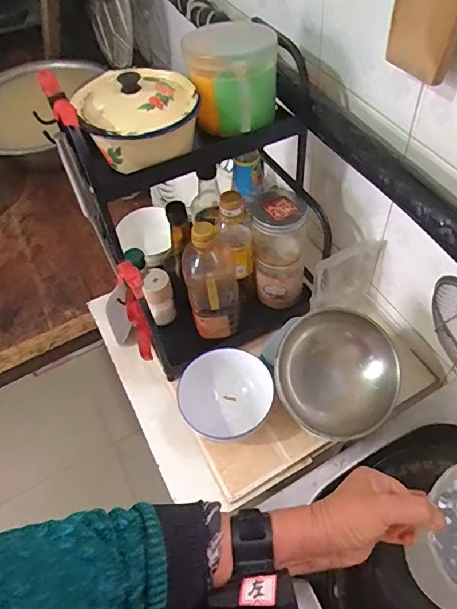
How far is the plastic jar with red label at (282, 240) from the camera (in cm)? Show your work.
Endpoints: (277, 187), (286, 307)
Physical span ≈ 20.6 cm
Span in pixels = √((286 - 277)² + (307 - 187)²) = 120 px
Focal length ≈ 450 px
Depth = focal length × physical span / span in pixels = 450 × 20.6 / 120 = 77.2 cm
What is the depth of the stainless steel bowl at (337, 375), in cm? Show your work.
Endpoints: (337, 307), (337, 441)
Physical span ≈ 18.7 cm
Span in pixels = 441 - 307 = 134 px
Depth = focal length × physical span / span in pixels = 450 × 18.7 / 134 = 62.8 cm
